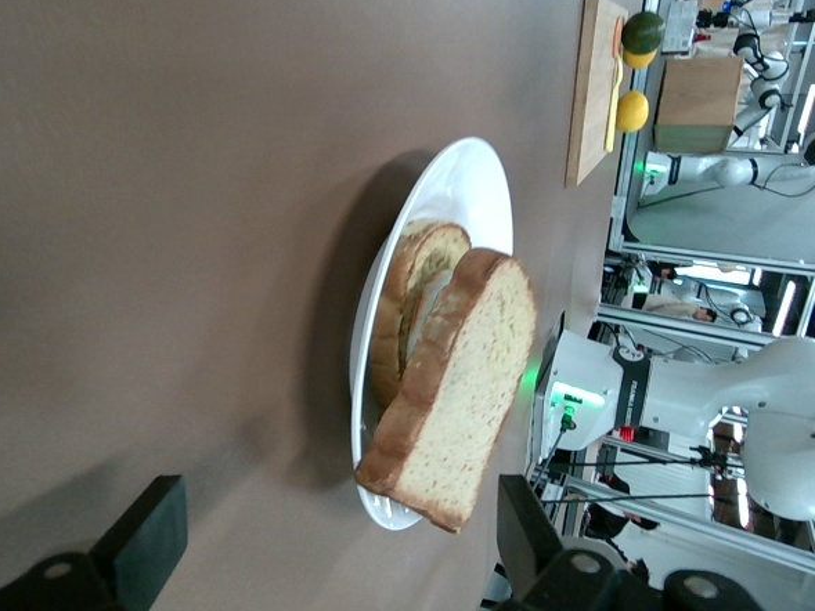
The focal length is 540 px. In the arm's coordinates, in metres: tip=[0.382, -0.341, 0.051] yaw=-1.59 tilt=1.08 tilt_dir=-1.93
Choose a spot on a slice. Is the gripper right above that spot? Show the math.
Slice: at (425, 462)
Spot straight below the gripper: (209, 433)
Offset right in the picture ≈ 0.076 m
Offset up in the picture ≈ -0.051 m
Picture right, in the arm's axes = (cos(yaw), sin(yaw)) = (cos(-1.59), sin(-1.59)) = (-0.019, -1.000)
Picture up, in the arm's axes = (-sin(yaw), cos(yaw)) = (1.000, -0.019)
Move = offset right × picture right + offset up × picture up = 0.076 × (-0.019, -1.000) + (-0.051) × (1.000, -0.019) = (-0.052, -0.075) m
New position = tip + move = (0.382, -0.341) + (-0.052, -0.075) = (0.330, -0.416) m
Length of the move = √((-0.052)² + (-0.075)²) = 0.091 m
Lined up (within 0.02 m)? 0.091 ≥ 0.02, so no
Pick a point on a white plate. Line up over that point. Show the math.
White plate: at (462, 188)
Spot straight below the gripper: (209, 433)
Offset right in the picture ≈ 0.191 m
Offset up in the picture ≈ 0.052 m
Picture right, in the arm's axes = (cos(yaw), sin(yaw)) = (cos(-1.59), sin(-1.59)) = (-0.019, -1.000)
Picture up, in the arm's axes = (-sin(yaw), cos(yaw)) = (1.000, -0.019)
Move = offset right × picture right + offset up × picture up = 0.191 × (-0.019, -1.000) + 0.052 × (1.000, -0.019) = (0.048, -0.192) m
New position = tip + move = (0.382, -0.341) + (0.048, -0.192) = (0.430, -0.533) m
Length of the move = √(0.048² + (-0.192)²) = 0.198 m
Lined up before the move (within 0.02 m)? 0.198 ≥ 0.02, so no
